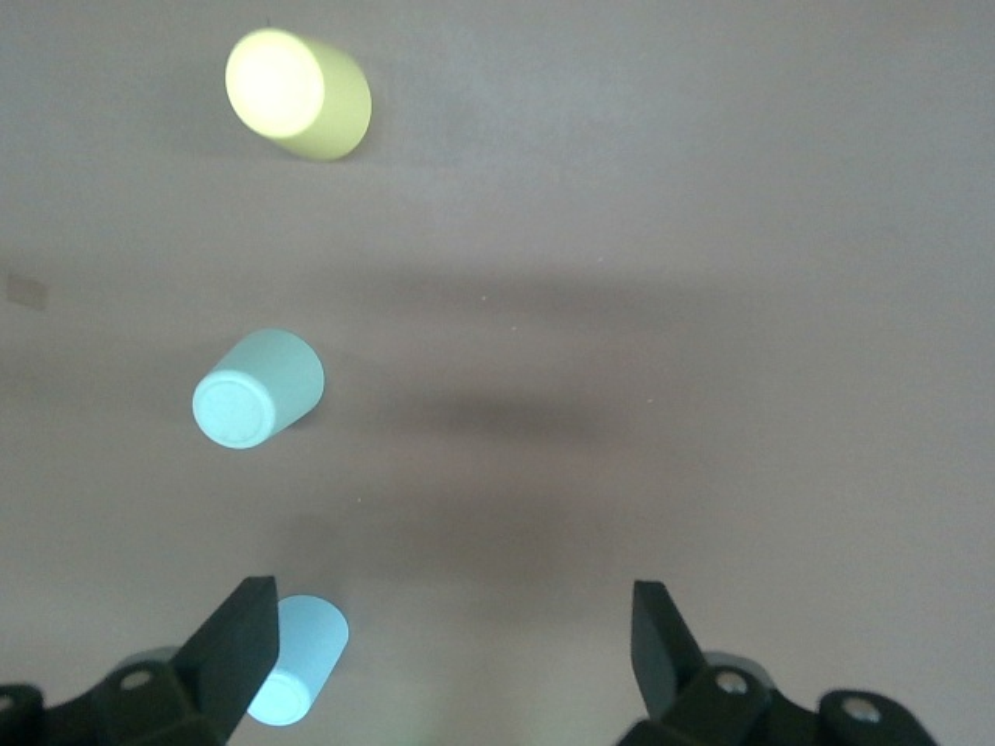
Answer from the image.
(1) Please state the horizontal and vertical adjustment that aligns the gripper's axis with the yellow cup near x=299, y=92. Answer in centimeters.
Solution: 10.2 cm to the left, 19.9 cm up
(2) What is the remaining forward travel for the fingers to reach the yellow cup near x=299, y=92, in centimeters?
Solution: roughly 20.0 cm
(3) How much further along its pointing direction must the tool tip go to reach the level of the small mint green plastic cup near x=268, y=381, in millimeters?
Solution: roughly 245 mm
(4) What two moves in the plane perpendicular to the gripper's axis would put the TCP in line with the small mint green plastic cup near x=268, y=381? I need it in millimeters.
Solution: 143 mm to the left, 28 mm up
